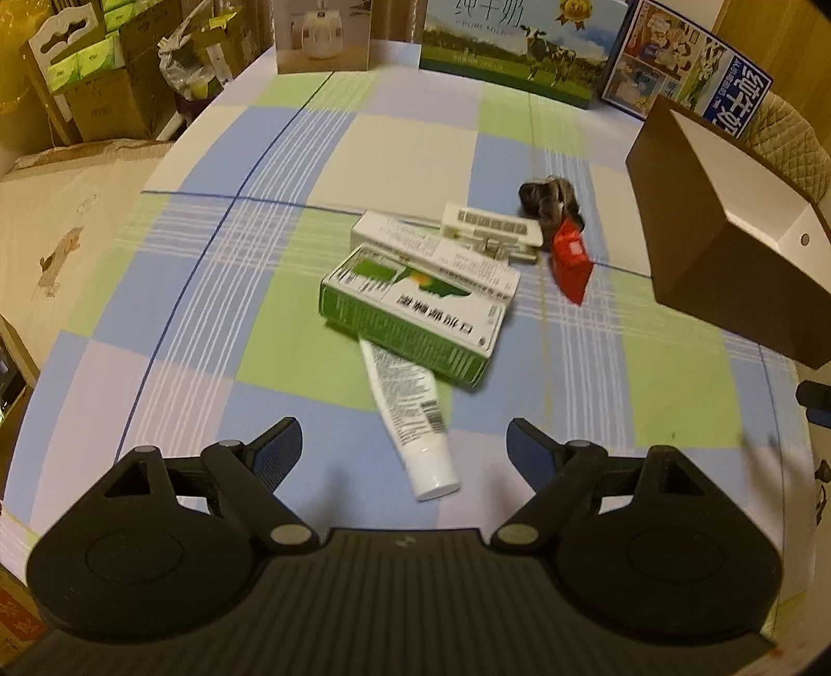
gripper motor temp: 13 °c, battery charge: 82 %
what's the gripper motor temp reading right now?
the gripper motor is at 13 °c.

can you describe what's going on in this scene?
a black two-jaw gripper is held over a table with a blue, green and white checked cloth. a few small boxes, a white tube and a little red item are grouped in the middle, with larger boxes around the back and right side. more boxes and some clutter sit on the floor to the left.

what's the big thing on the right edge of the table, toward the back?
an open brown box

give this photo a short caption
robot gripper above a cluttered checkered tabletop

